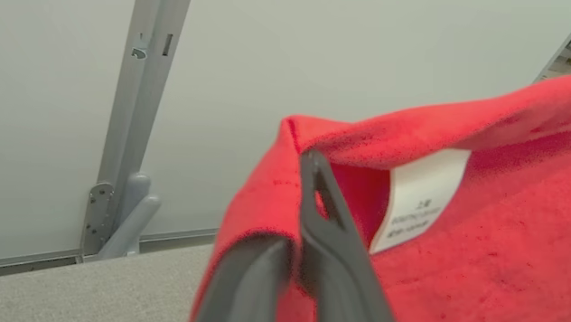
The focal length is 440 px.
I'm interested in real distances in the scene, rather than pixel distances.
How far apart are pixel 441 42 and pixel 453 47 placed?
0.044 m

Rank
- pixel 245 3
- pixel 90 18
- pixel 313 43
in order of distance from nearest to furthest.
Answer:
pixel 90 18, pixel 245 3, pixel 313 43

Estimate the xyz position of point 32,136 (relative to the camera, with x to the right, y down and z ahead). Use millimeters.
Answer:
(-342, -34, 590)

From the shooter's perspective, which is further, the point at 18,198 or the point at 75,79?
the point at 18,198

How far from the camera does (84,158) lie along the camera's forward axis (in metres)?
0.654

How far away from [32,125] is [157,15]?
22.1 cm

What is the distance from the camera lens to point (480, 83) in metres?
1.038

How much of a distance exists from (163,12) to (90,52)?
10.6 centimetres

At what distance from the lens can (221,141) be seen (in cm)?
78.0

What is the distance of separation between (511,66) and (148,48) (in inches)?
34.06

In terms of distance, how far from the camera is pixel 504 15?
0.915 metres

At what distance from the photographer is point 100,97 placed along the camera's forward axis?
600 mm

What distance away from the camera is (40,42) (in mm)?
513

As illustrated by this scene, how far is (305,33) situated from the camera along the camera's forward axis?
71.0 centimetres

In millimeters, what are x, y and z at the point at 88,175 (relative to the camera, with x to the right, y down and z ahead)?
(-303, 23, 678)

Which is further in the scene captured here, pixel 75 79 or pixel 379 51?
pixel 379 51

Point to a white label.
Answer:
(425, 197)

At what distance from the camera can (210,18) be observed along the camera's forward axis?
24.10 inches

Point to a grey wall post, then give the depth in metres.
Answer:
[154,39], 0.591 metres
